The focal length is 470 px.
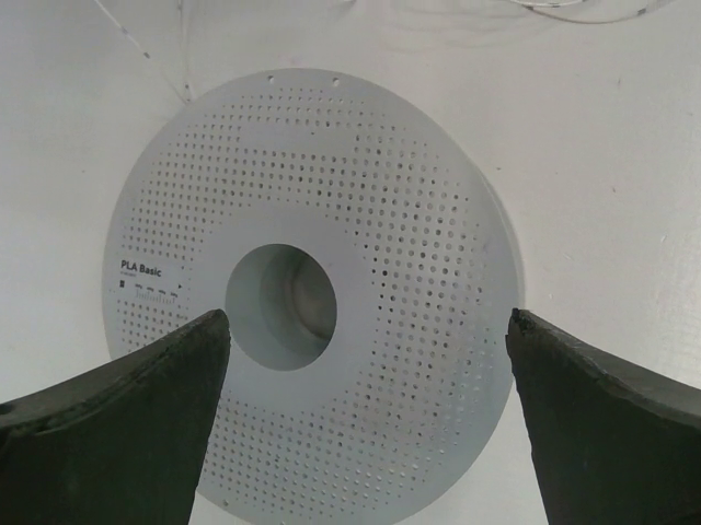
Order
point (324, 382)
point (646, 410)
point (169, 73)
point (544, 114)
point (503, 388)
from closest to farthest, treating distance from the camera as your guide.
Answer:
point (646, 410) < point (503, 388) < point (324, 382) < point (544, 114) < point (169, 73)

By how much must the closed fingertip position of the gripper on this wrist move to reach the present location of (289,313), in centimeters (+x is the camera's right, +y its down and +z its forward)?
(-3.9, 1.0, 11.4)

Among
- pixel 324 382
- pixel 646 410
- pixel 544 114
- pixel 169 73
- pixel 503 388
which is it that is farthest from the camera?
pixel 169 73

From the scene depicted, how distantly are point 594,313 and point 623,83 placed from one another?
0.345 feet

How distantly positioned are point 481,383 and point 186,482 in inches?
4.05

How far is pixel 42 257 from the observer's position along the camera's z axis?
351 mm

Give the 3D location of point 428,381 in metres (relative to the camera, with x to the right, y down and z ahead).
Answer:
(0.030, 0.045, 0.177)

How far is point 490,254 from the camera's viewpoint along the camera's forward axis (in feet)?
0.542

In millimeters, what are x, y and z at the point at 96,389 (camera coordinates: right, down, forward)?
(-46, 23, 86)

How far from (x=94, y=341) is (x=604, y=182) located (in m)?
0.333

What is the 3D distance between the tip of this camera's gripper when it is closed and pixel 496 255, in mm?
53

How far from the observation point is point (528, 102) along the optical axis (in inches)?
8.67

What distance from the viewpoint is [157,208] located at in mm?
221

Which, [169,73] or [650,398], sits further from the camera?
[169,73]

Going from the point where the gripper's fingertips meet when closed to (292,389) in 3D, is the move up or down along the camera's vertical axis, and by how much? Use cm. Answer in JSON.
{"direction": "down", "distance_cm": 3.6}

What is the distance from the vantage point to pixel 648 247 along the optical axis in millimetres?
204

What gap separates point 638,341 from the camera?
0.681 ft

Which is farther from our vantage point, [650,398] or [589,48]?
[589,48]

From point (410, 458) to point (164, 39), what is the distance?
0.926ft

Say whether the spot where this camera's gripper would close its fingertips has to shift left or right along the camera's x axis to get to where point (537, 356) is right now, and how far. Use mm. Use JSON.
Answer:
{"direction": "right", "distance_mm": 43}

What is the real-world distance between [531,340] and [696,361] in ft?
0.430

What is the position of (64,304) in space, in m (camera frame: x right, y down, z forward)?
(-0.205, 0.030, 0.345)

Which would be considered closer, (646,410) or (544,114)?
(646,410)

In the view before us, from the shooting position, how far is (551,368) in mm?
111

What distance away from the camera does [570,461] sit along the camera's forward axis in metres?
0.100

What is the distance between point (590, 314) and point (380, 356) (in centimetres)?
10.6

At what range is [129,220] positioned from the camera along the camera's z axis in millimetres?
228
